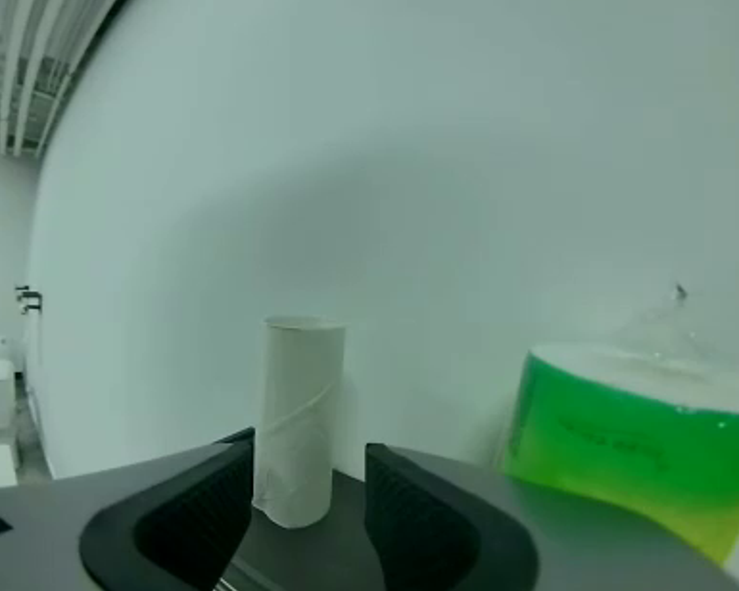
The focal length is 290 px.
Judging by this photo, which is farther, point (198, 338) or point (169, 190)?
point (169, 190)

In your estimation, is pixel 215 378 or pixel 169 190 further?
pixel 169 190

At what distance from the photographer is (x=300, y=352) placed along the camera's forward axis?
0.114 m

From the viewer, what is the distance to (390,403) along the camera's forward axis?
6.39 inches

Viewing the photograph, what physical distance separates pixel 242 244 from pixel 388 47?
0.602 feet

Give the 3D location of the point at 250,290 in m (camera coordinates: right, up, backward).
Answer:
(-0.091, 0.004, -0.210)

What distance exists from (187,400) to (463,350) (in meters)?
0.260

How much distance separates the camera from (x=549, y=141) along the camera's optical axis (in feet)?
0.431

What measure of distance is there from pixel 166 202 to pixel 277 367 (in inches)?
11.47

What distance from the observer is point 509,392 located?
13.8cm

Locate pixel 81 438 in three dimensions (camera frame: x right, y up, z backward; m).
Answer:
(-0.704, -0.376, -0.462)

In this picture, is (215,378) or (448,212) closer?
(448,212)

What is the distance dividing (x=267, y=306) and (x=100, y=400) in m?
0.484

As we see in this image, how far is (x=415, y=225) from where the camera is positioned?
6.31 inches

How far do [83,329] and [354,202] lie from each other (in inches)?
25.78

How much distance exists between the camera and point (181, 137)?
0.889 feet

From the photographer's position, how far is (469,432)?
14.4 centimetres

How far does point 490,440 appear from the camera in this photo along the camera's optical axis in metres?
0.140

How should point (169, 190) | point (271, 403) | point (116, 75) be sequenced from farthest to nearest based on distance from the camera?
1. point (116, 75)
2. point (169, 190)
3. point (271, 403)

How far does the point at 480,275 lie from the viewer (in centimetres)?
14.6

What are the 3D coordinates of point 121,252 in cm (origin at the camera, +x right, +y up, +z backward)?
(-36.5, 6.7, -33.2)

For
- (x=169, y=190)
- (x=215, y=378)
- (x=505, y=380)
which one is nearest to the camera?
(x=505, y=380)

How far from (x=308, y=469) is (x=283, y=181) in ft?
0.619
